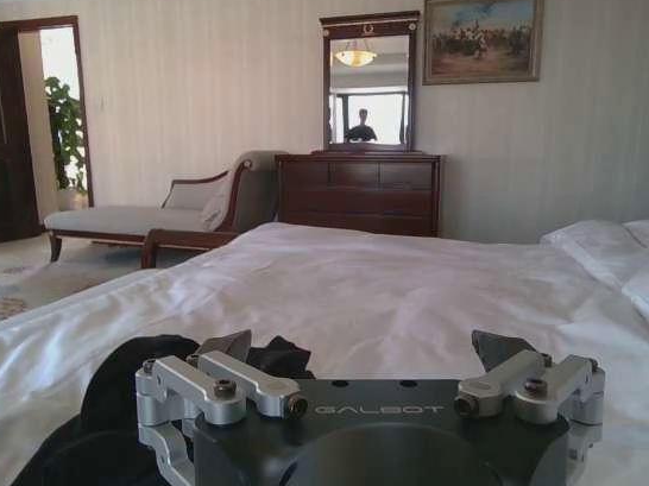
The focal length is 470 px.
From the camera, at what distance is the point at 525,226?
10.780 ft

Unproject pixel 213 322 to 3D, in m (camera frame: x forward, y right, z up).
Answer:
(0.829, -0.195, -0.140)

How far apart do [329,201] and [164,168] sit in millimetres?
1749

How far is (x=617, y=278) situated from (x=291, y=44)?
3.158 metres

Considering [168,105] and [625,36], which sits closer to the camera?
[625,36]

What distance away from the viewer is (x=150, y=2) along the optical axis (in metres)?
3.854

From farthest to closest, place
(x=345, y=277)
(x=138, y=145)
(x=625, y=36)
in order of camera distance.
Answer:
(x=138, y=145) → (x=625, y=36) → (x=345, y=277)

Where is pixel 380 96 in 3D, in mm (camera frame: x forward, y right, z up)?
(3395, 416, 1079)

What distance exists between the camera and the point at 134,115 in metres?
4.111

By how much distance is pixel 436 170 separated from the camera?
2951 millimetres

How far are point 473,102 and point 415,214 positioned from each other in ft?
3.130

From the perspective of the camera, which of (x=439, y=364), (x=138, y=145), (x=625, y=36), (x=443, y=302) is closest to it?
(x=439, y=364)

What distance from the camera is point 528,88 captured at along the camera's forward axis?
3115 millimetres

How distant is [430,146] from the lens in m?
3.394

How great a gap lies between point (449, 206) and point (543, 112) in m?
0.905

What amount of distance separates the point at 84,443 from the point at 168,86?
157.28 inches

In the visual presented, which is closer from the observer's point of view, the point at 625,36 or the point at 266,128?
the point at 625,36

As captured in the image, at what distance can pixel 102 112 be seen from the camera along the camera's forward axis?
165.67 inches

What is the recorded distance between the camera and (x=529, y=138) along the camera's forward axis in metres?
3.172

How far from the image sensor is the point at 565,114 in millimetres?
3072

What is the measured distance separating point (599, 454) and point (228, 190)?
290.7 cm

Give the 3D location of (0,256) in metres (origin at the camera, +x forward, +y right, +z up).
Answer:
(3.941, -2.698, -0.108)

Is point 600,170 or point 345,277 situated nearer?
point 345,277
